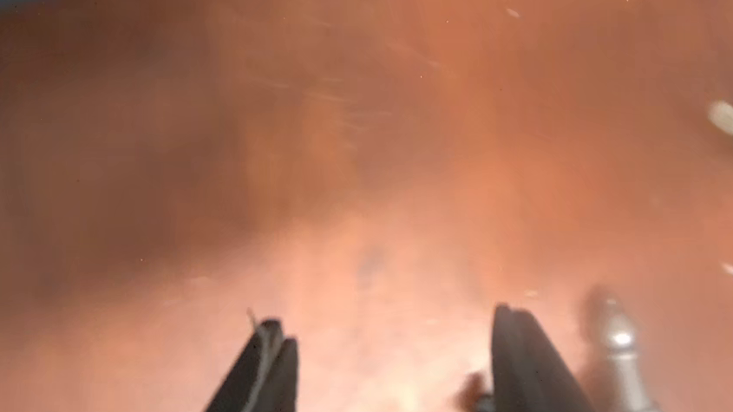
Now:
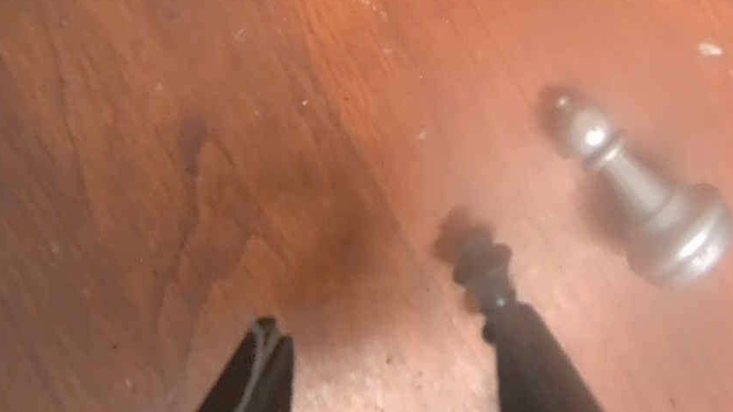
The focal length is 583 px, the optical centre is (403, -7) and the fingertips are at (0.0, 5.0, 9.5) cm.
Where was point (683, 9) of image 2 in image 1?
[716, 237]
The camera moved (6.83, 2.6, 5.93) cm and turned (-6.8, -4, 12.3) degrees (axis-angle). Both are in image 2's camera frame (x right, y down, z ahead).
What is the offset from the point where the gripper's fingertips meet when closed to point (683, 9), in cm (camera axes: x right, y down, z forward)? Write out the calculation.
Same point in image 1: (716, 237)
Lens distortion: small
Corrected for the turn = (716, 237) rotated by (6.8, 4, -12.3) degrees = (797, 92)
Shift in x = 797 - 683 = 114 px
Pixels from centre = 797 - 403 = 394 px
Depth = (focal length * move right - pixels from centre * move ahead) / shift = (583 * 6.83 - 394 * 5.93) / 114 = (3981.89 - 2336.42) / 114 = 1645.47 / 114 = 14.4 cm
Right of the camera = (x - centre x) * depth / focal length = (683 - 403) * 14.4 / 583 = 6.9 cm
Down from the camera = (y - centre y) * depth / focal length = (9 - (-7)) * 14.4 / 583 = 0.4 cm
Offset = (right, down, depth) - fingertips = (6.9, 0.4, 14.4) - (0.0, 5.0, 9.5) = (6.9, -4.6, 4.9) cm
Between the fingers? no
